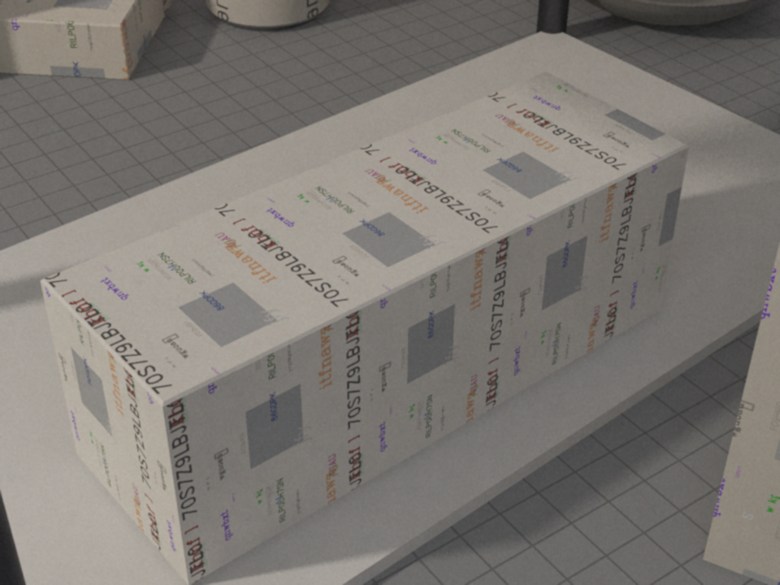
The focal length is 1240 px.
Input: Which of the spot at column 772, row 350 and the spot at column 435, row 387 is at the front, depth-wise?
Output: The spot at column 772, row 350.
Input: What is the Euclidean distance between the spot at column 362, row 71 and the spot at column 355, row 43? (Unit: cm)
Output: 3.1 cm.
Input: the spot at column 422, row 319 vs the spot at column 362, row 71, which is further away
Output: The spot at column 362, row 71.
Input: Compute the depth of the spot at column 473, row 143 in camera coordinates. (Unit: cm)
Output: 40.6 cm.
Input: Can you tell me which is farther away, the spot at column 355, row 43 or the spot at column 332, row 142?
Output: The spot at column 355, row 43.
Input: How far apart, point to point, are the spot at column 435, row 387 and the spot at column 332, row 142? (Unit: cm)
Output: 19.2 cm.
